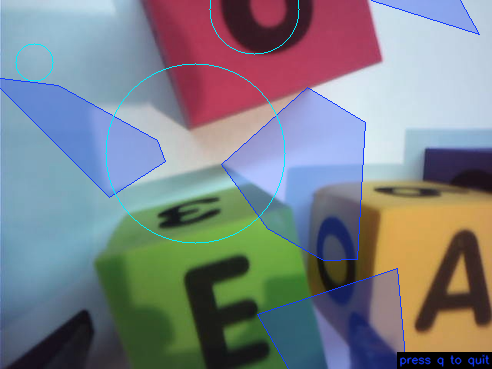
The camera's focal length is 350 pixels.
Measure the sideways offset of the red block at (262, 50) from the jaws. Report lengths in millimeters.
11 mm to the right
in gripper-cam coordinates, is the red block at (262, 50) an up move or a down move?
Up
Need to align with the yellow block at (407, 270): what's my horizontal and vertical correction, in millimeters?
53 mm to the right; 10 mm up
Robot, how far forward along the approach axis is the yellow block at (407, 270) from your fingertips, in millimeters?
Approx. 11 mm
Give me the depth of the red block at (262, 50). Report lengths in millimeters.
Approx. 81 mm
